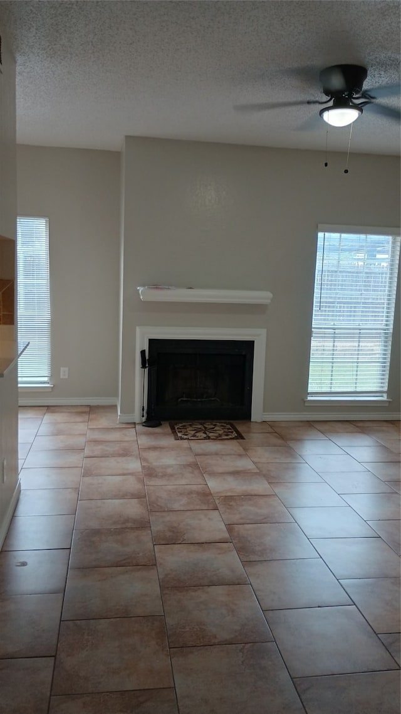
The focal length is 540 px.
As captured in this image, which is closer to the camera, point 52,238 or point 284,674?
point 284,674

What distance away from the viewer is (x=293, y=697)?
180cm

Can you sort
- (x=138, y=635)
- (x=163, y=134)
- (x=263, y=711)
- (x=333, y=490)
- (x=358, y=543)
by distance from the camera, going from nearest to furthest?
(x=263, y=711)
(x=138, y=635)
(x=358, y=543)
(x=333, y=490)
(x=163, y=134)

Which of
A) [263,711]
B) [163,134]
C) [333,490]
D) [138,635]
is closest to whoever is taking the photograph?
[263,711]

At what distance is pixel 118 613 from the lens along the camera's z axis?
86.6 inches

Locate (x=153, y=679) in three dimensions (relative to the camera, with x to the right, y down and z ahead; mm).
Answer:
(-160, 1105, 1851)

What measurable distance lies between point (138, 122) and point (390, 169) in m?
2.44

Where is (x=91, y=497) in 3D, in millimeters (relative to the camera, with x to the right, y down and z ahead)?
(-674, 863, 3326)

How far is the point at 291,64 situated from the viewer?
3.00 m

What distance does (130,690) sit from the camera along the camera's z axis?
180 cm

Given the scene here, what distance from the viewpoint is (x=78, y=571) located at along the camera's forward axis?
2.49 m

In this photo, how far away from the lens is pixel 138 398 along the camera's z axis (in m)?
5.03

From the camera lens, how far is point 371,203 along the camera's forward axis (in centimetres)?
512

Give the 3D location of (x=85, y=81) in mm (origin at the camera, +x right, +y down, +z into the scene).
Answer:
(-717, -1713, 3365)

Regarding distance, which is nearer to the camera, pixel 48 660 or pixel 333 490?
pixel 48 660

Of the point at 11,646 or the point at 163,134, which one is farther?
the point at 163,134

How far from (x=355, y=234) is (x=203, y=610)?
12.9ft

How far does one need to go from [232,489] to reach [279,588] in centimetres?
114

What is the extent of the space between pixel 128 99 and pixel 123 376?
238cm

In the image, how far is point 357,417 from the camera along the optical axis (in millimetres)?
5465

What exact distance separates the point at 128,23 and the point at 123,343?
2.83 meters

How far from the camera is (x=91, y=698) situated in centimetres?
176

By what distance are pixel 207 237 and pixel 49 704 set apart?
391cm
